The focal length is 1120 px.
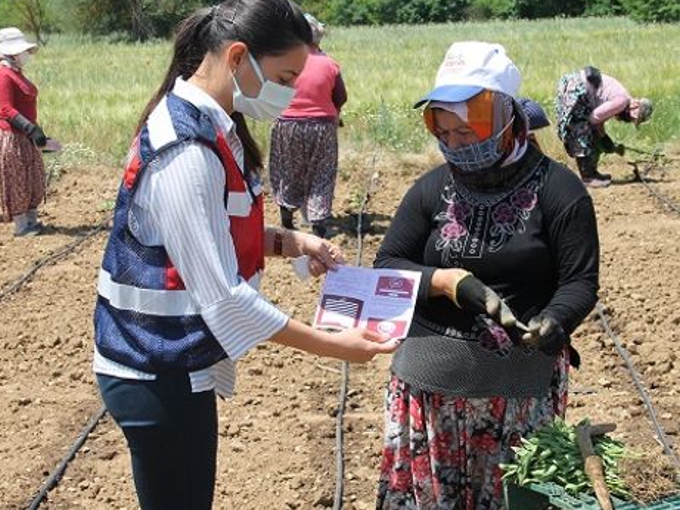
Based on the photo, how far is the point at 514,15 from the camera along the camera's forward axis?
60.2m

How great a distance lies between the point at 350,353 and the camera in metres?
2.17

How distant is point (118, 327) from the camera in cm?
210

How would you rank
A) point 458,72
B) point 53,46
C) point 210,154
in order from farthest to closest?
point 53,46, point 458,72, point 210,154

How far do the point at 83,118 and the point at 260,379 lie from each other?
900 cm

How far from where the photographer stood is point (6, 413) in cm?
485

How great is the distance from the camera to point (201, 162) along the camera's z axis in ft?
6.49

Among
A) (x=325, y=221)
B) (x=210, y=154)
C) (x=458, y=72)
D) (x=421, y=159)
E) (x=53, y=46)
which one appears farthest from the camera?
(x=53, y=46)

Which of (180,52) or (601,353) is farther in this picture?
(601,353)

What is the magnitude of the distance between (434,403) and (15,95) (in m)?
5.64

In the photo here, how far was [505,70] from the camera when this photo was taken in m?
2.45

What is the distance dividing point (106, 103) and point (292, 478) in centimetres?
1215

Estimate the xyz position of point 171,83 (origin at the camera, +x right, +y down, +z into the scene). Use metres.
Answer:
(-0.32, -0.33, 2.15)

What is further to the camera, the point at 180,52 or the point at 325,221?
the point at 325,221

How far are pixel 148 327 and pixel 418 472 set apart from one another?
2.94 ft

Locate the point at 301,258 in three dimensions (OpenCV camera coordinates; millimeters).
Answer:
(-88, 8, 2563)

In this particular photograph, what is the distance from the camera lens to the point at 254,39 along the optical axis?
207cm

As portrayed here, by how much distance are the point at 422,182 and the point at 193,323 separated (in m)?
0.86

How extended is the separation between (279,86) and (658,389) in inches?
130

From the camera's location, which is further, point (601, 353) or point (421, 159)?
point (421, 159)

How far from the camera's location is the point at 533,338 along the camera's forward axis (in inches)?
93.6

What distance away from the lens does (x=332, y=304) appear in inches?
95.2

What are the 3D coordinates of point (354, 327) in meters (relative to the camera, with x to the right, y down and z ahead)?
(0.03, 0.15, 2.36)
